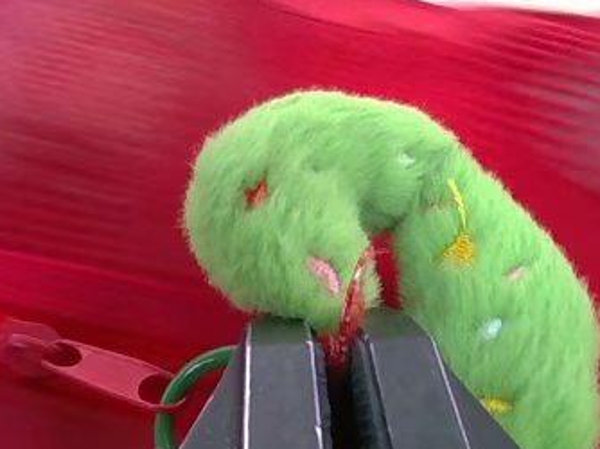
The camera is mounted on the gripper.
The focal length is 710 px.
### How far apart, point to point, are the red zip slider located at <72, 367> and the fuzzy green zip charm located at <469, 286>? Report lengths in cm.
approx. 6.1 centimetres

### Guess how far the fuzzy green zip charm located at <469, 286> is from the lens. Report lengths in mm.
approx. 101 millimetres

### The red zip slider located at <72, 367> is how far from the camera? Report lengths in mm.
approx. 105 millimetres

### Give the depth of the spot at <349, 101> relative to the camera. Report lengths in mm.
approx. 107 millimetres

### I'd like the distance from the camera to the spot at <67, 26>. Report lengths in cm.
approx. 17.4 centimetres

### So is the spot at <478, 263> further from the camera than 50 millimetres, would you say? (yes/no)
yes

